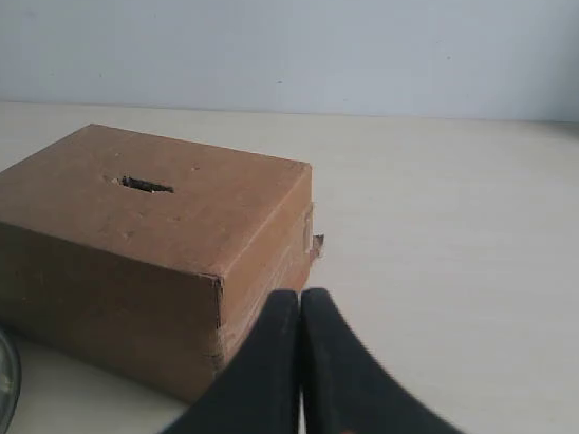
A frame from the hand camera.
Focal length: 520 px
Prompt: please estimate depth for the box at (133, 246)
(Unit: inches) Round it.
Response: 11

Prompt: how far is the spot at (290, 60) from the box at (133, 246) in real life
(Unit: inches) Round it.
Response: 17

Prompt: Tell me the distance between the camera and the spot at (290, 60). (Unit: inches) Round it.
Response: 26

